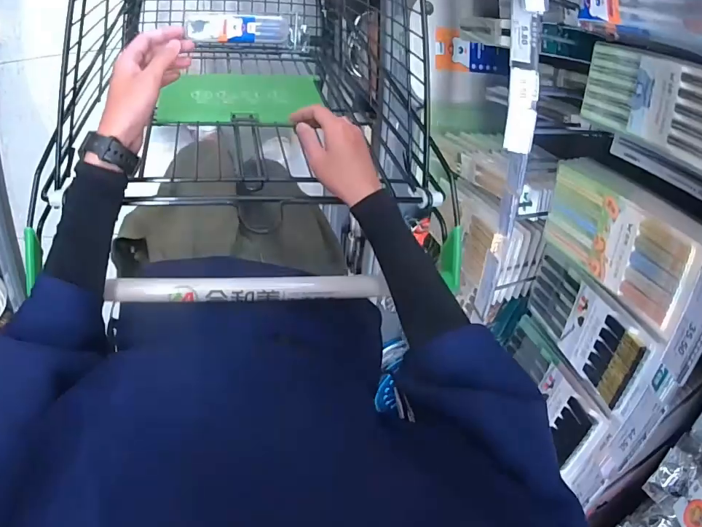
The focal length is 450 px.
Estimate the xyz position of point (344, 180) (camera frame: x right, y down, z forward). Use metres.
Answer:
(-0.006, -0.086, 0.465)

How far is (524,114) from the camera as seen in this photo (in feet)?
1.83

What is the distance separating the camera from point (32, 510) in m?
0.17

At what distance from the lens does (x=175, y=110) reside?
60.1cm

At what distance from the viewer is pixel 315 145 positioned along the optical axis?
48.1 centimetres

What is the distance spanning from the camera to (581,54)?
58.8 centimetres

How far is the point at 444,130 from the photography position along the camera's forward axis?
1002 millimetres

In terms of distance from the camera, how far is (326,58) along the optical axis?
903 mm

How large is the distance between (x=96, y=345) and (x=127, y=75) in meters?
0.26

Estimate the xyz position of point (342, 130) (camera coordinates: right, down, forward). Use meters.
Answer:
(-0.006, -0.142, 0.471)

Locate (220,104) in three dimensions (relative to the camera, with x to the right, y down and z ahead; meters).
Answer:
(-0.193, -0.243, 0.635)

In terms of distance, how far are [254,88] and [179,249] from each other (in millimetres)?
293

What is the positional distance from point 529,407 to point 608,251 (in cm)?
24.3

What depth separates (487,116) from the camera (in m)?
1.05

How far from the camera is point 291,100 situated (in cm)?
68.5
